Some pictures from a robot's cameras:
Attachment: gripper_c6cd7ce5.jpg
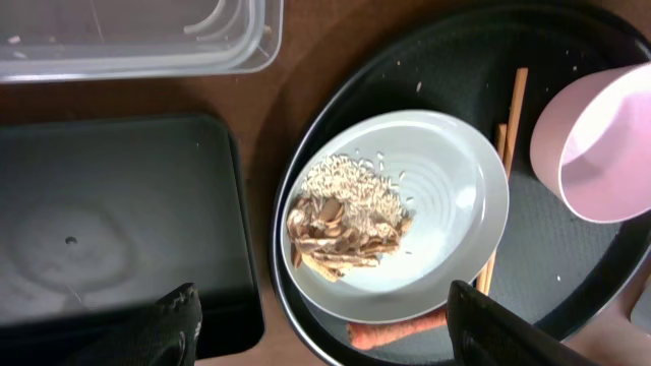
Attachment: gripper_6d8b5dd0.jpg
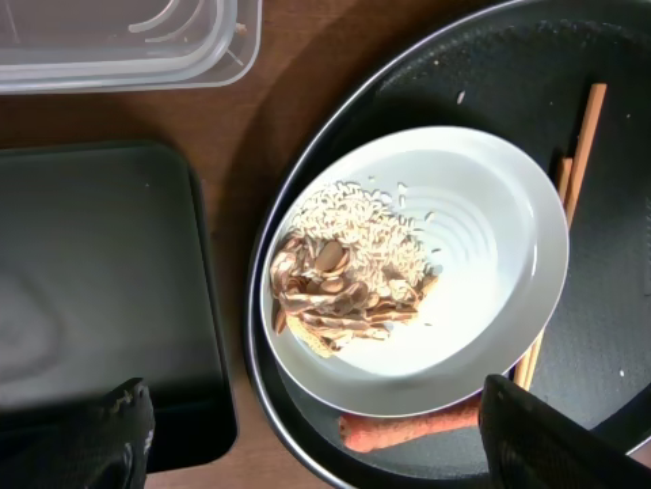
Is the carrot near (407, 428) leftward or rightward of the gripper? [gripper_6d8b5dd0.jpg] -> Right.
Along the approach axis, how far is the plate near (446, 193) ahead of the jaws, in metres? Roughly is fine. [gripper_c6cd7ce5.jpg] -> Approx. 0.17 m.
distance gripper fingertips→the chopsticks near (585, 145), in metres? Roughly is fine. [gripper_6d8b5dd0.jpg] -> Approx. 0.24 m.
